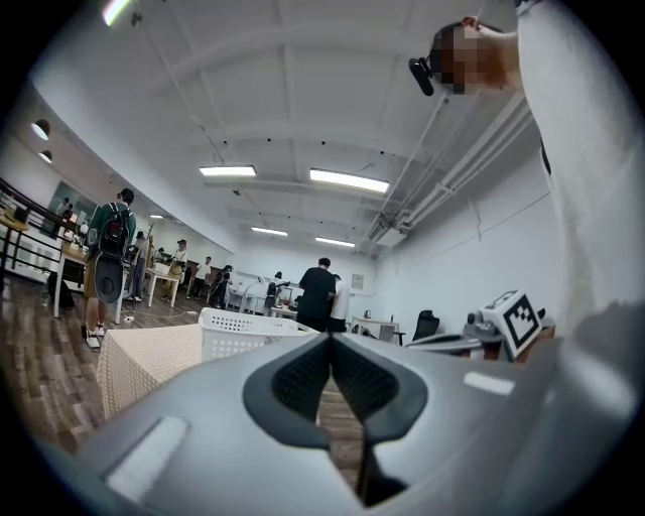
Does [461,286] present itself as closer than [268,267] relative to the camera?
Yes

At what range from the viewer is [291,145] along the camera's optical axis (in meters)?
2.41

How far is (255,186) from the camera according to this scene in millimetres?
3361

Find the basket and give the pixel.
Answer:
(239, 330)

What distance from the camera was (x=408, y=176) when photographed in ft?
8.38

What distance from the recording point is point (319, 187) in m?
3.18

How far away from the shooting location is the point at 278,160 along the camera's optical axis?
2786 mm

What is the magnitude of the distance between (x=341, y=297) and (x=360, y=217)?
2.48 metres

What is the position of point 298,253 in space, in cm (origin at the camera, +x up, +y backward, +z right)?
(13.0, -544.9, -95.7)

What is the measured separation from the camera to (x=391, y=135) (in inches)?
74.57

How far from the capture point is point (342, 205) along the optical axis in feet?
12.23

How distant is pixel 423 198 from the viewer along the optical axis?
288.5cm

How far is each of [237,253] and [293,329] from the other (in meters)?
5.71

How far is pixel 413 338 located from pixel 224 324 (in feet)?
9.08

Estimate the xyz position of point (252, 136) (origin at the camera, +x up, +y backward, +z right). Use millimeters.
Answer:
(2233, -2215, -1344)

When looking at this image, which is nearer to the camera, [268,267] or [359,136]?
[359,136]

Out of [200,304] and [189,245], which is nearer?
[200,304]

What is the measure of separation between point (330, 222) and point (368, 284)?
263.2 cm
